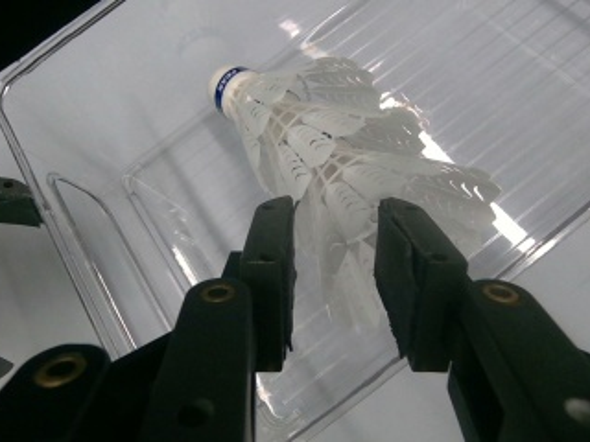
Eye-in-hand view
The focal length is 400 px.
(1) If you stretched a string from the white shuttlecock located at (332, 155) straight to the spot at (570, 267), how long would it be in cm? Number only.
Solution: 11.1
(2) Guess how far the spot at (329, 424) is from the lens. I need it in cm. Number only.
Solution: 16.0
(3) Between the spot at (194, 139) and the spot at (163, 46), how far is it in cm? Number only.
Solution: 7.2
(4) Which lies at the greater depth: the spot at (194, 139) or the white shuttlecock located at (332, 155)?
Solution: spot at (194, 139)
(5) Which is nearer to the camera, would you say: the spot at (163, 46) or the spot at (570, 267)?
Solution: spot at (570, 267)
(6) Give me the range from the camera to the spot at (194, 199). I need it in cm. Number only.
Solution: 20.4
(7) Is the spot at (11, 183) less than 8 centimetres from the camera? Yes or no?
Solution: No
